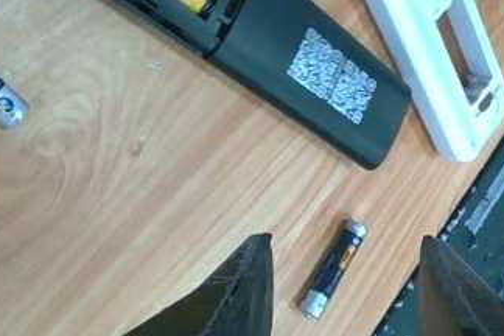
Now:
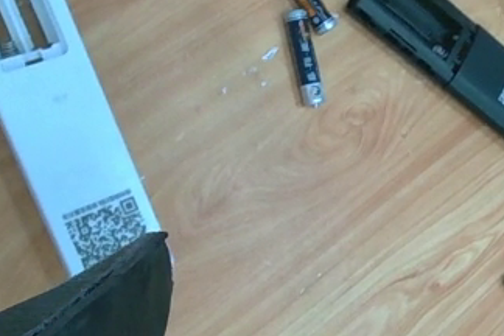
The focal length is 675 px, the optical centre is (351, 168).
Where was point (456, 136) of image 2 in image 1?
[222, 129]
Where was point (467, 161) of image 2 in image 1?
[240, 161]
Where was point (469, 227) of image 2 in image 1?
hidden
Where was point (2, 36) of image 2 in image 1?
out of view
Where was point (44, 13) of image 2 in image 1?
out of view
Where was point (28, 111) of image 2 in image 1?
out of view
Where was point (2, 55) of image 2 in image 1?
out of view
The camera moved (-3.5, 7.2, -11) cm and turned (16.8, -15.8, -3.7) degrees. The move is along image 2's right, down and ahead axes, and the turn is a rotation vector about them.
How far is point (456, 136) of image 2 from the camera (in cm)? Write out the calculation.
Same point in image 1: (222, 129)
Lens distortion: small
With the camera's turn undone = (222, 129) rotated by (-16.8, 15.8, 3.7) degrees = (406, 328)
Shift in y = 328 - 136 = 192 px
Pixels from centre = 328 - 168 = 160 px
Depth = (focal length * move down - pixels from centre * move ahead) / shift = (675 * 7.2 - 160 * (-11)) / 192 = (4860 - (-1760)) / 192 = 6620 / 192 = 34.5 cm
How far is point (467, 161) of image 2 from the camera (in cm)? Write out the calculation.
Same point in image 1: (240, 161)
Lens distortion: small
With the camera's turn undone = (240, 161) rotated by (-16.8, 15.8, 3.7) degrees = (422, 363)
Shift in y = 363 - 161 = 202 px
Pixels from centre = 363 - 168 = 195 px
Depth = (focal length * move down - pixels from centre * move ahead) / shift = (675 * 7.2 - 195 * (-11)) / 202 = (4860 - (-2145)) / 202 = 7005 / 202 = 34.7 cm
